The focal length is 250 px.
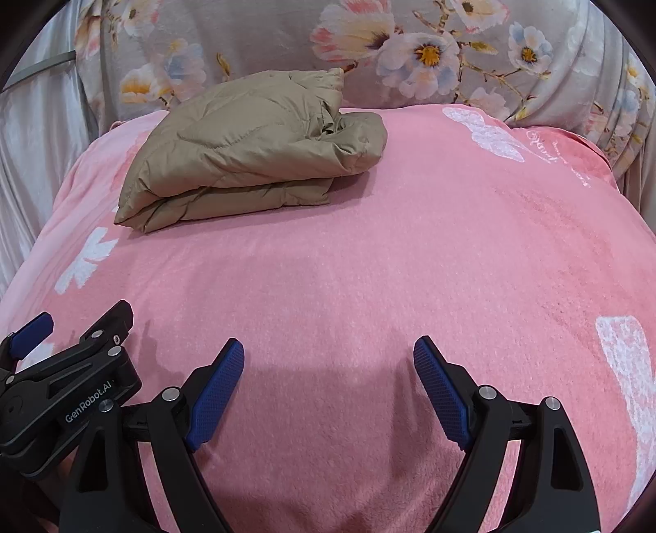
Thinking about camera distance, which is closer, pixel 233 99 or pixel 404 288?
pixel 404 288

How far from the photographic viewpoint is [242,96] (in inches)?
8.26

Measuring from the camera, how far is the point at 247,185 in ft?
0.63

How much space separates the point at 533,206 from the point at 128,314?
0.39 m

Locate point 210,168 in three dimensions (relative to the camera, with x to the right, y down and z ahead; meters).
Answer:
(-0.094, -0.085, 0.172)

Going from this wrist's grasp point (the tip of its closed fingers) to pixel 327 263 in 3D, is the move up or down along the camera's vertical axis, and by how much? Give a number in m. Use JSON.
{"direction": "up", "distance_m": 0.045}

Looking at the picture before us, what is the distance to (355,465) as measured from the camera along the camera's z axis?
3.52 inches

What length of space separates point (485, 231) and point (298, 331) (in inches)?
6.91

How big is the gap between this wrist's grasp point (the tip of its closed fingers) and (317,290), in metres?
0.04

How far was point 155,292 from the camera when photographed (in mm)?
164

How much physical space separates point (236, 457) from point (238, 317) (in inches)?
3.25

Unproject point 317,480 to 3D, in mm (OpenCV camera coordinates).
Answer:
(-5, 90, 85)

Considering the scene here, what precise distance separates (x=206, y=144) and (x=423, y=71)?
551 mm

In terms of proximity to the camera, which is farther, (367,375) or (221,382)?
(367,375)

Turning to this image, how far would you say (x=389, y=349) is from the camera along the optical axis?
128 millimetres

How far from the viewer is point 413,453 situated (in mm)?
90

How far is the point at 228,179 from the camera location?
0.599 ft

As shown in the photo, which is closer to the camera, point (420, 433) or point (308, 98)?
point (420, 433)

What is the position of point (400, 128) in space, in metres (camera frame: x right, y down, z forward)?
(0.121, -0.253, 0.371)

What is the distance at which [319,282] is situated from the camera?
0.16 m

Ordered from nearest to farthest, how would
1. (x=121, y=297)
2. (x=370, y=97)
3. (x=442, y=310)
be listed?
(x=442, y=310)
(x=121, y=297)
(x=370, y=97)

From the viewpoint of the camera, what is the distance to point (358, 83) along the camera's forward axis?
0.46 meters

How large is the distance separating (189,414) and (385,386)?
0.09 m

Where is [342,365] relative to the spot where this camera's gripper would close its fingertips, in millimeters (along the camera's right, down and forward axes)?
(6, 9, -5)

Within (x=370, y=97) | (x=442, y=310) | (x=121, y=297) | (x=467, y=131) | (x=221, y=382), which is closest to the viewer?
(x=221, y=382)

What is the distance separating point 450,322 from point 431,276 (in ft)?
0.12

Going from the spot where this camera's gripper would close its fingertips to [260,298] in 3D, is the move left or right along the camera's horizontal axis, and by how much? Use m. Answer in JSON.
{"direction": "left", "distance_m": 0.045}
